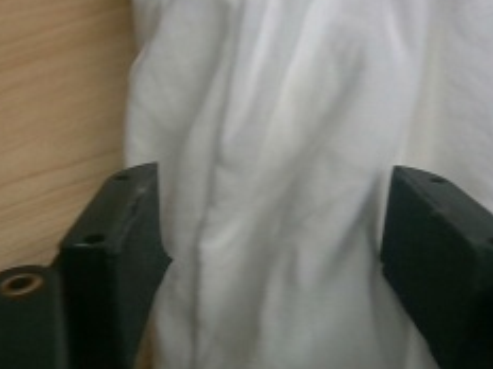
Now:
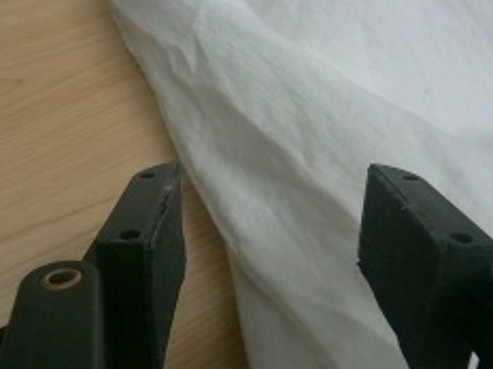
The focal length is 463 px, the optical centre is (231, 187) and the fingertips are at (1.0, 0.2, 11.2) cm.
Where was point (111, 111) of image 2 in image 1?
[8, 94]
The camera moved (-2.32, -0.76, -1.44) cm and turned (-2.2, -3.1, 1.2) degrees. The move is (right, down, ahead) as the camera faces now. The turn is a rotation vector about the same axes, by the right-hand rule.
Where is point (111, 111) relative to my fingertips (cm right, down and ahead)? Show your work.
Same point in image 1: (8, 94)
Lens distortion: small
Corrected for the turn = (8, 94) rotated by (2.2, 3.1, -1.2) degrees = (34, 82)
Parallax in x = 34 - 111 = -77 px
Pixels from centre = 34 - 231 = -197 px
Depth = (focal length * move right - pixels from centre * move ahead) / parallax = (463 * (-2.32) - (-197) * (-1.44)) / (-77) = (-1074.16 - 283.68) / (-77) = -1357.84 / (-77) = 17.6 cm
Right of the camera = (x - centre x) * depth / focal length = (111 - 231) * 17.6 / 463 = -4.6 cm
Down from the camera = (y - centre y) * depth / focal length = (111 - 187) * 17.6 / 463 = -2.9 cm
From the fingertips = (right, down, depth) - fingertips = (-4.6, -2.9, 17.6) - (1.0, 0.2, 11.2) = (-5.6, -3.1, 6.4) cm
Between the fingers? no
